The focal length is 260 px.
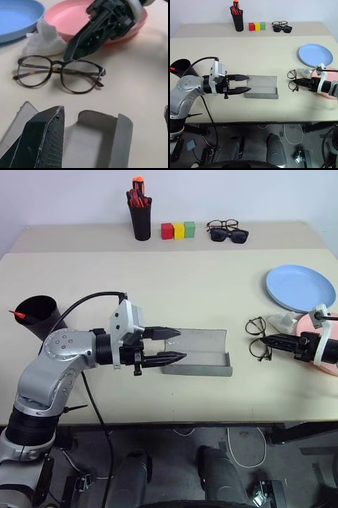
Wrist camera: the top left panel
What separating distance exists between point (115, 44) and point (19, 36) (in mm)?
168

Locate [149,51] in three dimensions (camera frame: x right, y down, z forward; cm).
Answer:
(10.3, -5.1, 41.3)

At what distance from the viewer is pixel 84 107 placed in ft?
1.031

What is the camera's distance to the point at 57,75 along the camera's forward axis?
37.1 centimetres

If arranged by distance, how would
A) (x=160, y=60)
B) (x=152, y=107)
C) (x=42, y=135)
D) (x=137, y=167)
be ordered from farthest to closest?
(x=160, y=60)
(x=152, y=107)
(x=137, y=167)
(x=42, y=135)

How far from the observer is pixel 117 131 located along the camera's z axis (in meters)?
0.242

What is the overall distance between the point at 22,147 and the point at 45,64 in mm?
328

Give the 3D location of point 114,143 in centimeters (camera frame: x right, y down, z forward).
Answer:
(2.7, 5.3, 22.9)

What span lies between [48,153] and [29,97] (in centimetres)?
26.6

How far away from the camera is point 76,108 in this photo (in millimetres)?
313

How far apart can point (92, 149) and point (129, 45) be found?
226 mm

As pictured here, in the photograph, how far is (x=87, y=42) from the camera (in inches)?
13.10

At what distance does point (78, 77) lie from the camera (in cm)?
36.4

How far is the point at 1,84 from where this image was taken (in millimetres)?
362

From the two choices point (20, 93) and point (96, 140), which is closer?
point (96, 140)

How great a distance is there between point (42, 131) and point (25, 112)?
8.89 inches

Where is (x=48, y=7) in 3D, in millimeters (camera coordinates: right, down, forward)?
(-76, -168, 577)

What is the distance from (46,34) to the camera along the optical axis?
0.401 meters

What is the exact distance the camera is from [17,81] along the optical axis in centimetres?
36.4

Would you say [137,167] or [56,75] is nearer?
[137,167]

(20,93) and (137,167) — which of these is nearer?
(137,167)

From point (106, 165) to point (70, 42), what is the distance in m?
0.164

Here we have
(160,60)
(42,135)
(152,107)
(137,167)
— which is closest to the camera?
(42,135)
